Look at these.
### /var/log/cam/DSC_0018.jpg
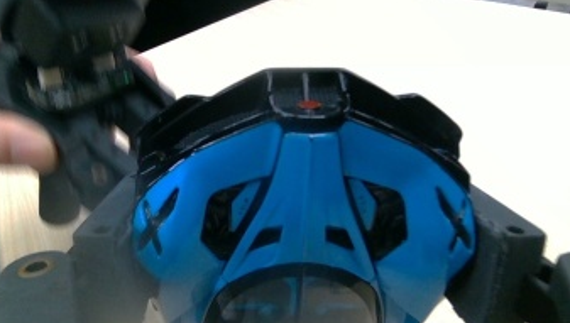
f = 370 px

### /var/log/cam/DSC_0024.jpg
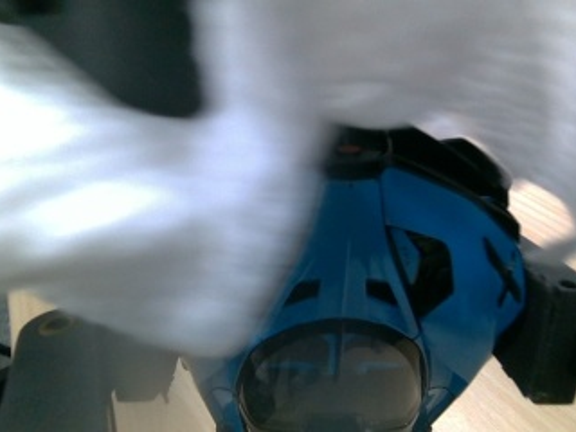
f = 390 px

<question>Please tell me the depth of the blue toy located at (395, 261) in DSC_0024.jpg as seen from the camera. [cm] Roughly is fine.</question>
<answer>roughly 6 cm</answer>
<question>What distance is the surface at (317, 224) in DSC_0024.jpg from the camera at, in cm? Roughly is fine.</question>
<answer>roughly 6 cm</answer>
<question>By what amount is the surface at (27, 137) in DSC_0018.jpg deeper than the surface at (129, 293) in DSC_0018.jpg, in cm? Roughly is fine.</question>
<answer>roughly 6 cm</answer>
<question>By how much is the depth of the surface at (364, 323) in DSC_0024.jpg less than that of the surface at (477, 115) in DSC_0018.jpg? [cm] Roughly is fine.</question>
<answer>25 cm</answer>
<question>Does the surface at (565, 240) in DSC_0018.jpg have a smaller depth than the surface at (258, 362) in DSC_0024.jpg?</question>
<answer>no</answer>
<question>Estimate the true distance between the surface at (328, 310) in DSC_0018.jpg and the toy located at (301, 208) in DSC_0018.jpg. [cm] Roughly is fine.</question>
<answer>roughly 2 cm</answer>
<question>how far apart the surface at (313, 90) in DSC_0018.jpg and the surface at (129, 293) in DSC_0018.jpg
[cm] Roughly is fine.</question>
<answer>roughly 5 cm</answer>
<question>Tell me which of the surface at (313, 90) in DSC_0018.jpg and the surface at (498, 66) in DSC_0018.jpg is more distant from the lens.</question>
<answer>the surface at (498, 66) in DSC_0018.jpg</answer>
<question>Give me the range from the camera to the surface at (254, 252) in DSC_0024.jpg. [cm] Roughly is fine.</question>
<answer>roughly 6 cm</answer>
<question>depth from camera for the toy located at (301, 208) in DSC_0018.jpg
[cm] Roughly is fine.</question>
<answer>roughly 6 cm</answer>
